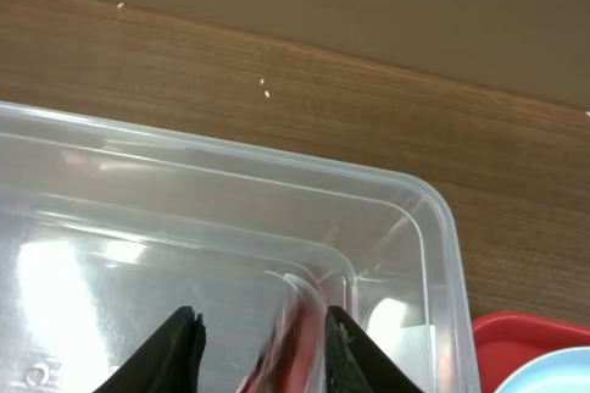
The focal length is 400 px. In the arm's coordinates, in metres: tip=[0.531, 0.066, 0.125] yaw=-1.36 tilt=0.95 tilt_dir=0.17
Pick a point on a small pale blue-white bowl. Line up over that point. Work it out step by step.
Small pale blue-white bowl: pixel (578, 375)
Going straight down, the gripper lands at: (245, 366)
Gap right in the image ≈ 0.180 m
Gap up in the image ≈ -0.003 m
Image right, in the arm's axes = (cos(yaw), sin(yaw)) = (cos(-1.36), sin(-1.36)) = (0.209, -0.978)
Image up, in the arm's axes = (-sin(yaw), cos(yaw)) = (0.978, 0.209)
Move = gap right × image right + gap up × image up = 0.180 × (0.209, -0.978) + (-0.003) × (0.978, 0.209) = (0.035, -0.177) m
Goal = tip + move = (0.531, 0.066) + (0.035, -0.177) = (0.566, -0.111) m
Length of the move = √(0.035² + (-0.177)²) = 0.180 m
Already lined up (within 0.02 m)? 0.180 ≥ 0.02, so no
